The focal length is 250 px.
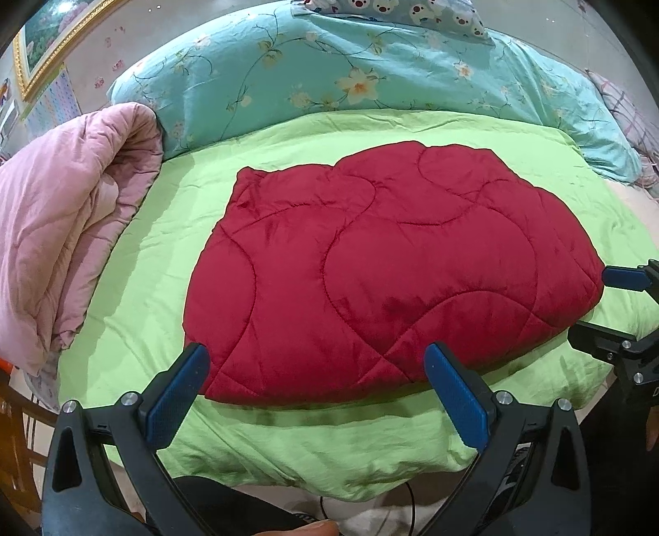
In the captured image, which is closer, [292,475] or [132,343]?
[292,475]

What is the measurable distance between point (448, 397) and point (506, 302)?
13.7cm

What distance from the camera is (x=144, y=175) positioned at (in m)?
0.548

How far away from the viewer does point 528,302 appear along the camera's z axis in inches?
6.43

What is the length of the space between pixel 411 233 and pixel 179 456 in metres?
0.332

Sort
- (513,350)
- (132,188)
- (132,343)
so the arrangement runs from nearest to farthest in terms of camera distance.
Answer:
(513,350) < (132,343) < (132,188)

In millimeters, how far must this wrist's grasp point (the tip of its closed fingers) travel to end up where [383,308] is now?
70

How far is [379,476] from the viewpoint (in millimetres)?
185

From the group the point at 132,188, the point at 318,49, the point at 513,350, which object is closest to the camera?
the point at 513,350

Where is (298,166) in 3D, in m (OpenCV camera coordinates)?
(-0.028, -0.148, 0.348)

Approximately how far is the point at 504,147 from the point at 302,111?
0.524 m

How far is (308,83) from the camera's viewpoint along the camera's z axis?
1.652 ft

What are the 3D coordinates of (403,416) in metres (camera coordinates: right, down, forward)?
(0.082, 0.142, 0.205)

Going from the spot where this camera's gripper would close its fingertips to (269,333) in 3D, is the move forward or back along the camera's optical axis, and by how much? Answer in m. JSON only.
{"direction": "forward", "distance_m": 0.057}

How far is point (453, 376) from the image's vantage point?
78 millimetres

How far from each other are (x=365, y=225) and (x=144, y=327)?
32.9 centimetres

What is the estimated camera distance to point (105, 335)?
0.972ft

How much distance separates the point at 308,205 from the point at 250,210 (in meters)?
0.079

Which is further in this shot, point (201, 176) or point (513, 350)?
point (201, 176)

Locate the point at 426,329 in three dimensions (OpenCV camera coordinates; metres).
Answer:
(0.081, 0.045, 0.173)

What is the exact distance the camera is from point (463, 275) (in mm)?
177

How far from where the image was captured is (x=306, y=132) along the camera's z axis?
565 millimetres

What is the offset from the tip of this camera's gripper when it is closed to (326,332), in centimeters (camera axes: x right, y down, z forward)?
(0.6, 1.2, 5.2)

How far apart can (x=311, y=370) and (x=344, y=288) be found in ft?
0.219

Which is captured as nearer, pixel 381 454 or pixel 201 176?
pixel 381 454

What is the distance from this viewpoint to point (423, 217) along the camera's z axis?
22.1cm

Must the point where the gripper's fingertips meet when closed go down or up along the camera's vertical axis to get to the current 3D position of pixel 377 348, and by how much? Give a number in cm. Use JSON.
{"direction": "down", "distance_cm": 2.4}
